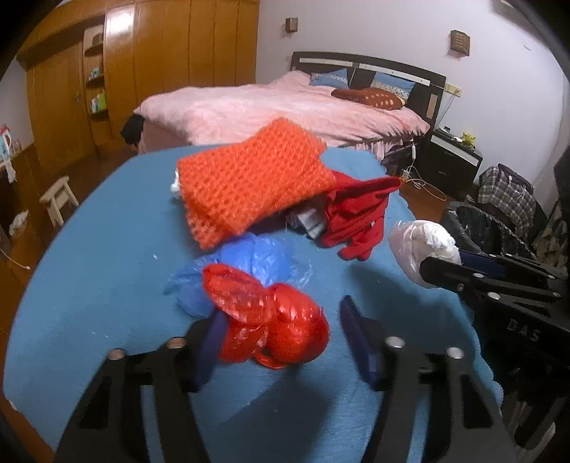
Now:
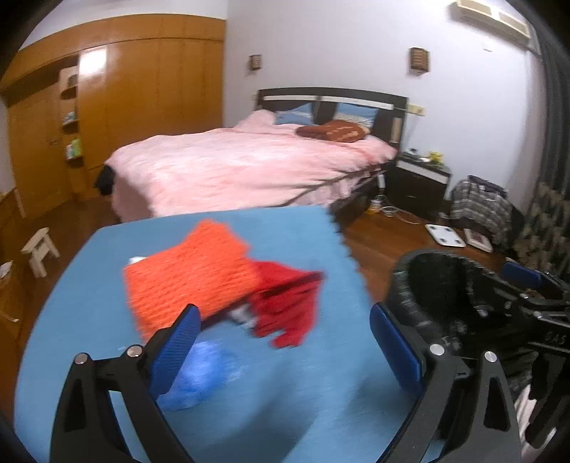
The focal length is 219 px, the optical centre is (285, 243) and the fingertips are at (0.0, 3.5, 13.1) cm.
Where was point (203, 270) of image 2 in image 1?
[279, 158]
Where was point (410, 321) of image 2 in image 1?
[469, 250]
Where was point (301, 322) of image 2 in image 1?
[372, 232]
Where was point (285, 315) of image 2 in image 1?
[357, 222]
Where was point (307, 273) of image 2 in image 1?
[386, 178]
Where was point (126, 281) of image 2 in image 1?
[181, 173]
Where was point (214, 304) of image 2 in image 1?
[288, 194]
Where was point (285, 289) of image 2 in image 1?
[360, 192]
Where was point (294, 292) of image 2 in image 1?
[370, 195]
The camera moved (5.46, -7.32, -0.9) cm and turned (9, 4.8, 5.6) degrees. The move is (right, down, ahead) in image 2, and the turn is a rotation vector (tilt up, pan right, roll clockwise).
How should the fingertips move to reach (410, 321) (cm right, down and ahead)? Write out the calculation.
In image 1: (469, 250)
Lens distortion: too large to triangulate
Estimated depth ≈ 21.3 cm
Right of the camera ≈ 14.6 cm
Down from the camera ≈ 9.2 cm
From the fingertips = (right, down, depth) - fingertips = (14.6, 9.2, 21.3) - (0.0, 3.5, 13.1) = (14.6, 5.7, 8.2) cm
Between the fingers? no
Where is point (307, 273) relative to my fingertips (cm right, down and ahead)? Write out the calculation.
In image 1: (386, 178)
Lens distortion: too large to triangulate
Estimated depth ≈ 21.9 cm
Right of the camera = (x - centre x) × depth / focal length = (307 - 285) × 21.9 / 219 = 2.2 cm
Down from the camera = (y - centre y) × depth / focal length = (273 - 243) × 21.9 / 219 = 3.0 cm
From the fingertips = (right, down, depth) - fingertips = (2.2, 3.0, 21.9) - (0.0, 3.5, 13.1) = (2.2, -0.5, 8.8) cm
Between the fingers? no
